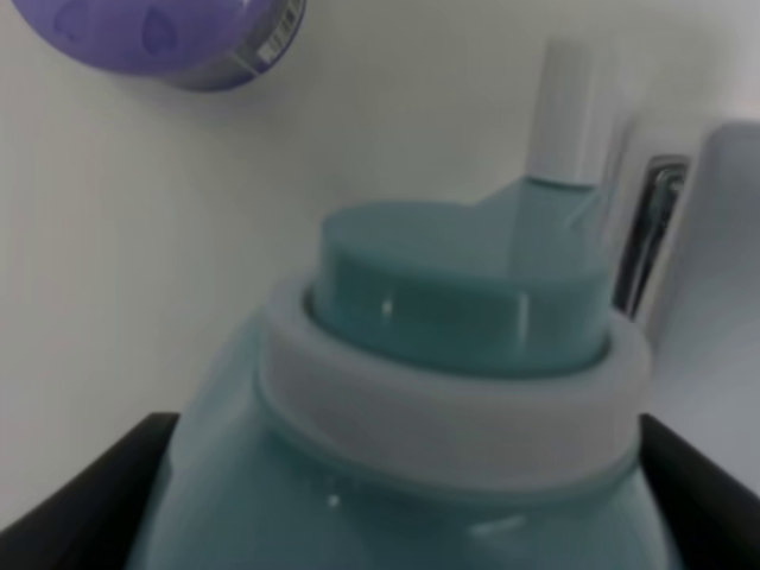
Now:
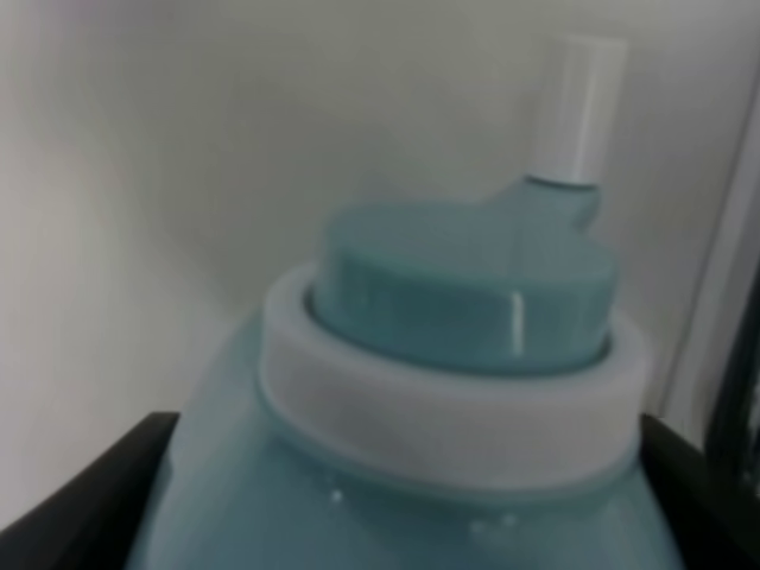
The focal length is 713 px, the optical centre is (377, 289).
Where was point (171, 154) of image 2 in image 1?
[247, 208]
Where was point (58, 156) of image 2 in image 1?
[169, 207]
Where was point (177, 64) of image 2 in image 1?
[254, 149]
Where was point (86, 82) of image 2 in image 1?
[191, 159]
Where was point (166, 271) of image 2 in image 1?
[239, 286]
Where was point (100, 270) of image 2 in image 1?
[193, 285]
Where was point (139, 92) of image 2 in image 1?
[227, 166]
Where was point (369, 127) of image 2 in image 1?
[380, 193]
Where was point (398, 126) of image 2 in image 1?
[399, 192]
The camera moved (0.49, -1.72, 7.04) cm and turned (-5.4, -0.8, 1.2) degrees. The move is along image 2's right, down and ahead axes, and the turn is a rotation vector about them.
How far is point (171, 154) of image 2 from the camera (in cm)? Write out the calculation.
In image 1: (247, 208)
Lens distortion: small
Without the rotation = (247, 208) rotated by (5.4, 0.8, -1.2) degrees = (253, 142)
Parallax in x = 253 - 171 = 82 px
Pixels from centre = 253 - 377 = -124 px
Depth = (focal length × move right - pixels from centre × move ahead) / parallax = (713 × 0.49 - (-124) × 7.04) / 82 = (349.37 - (-872.96)) / 82 = 1222.33 / 82 = 14.9 cm
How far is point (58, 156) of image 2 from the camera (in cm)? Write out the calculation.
In image 1: (169, 207)
Lens distortion: small
Without the rotation = (169, 207) rotated by (5.4, 0.8, -1.2) degrees = (174, 143)
Parallax in x = 174 - 58 = 116 px
Pixels from centre = 174 - 377 = -203 px
Depth = (focal length × move right - pixels from centre × move ahead) / parallax = (713 × 0.49 - (-203) × 7.04) / 116 = (349.37 - (-1429.12)) / 116 = 1778.49 / 116 = 15.3 cm
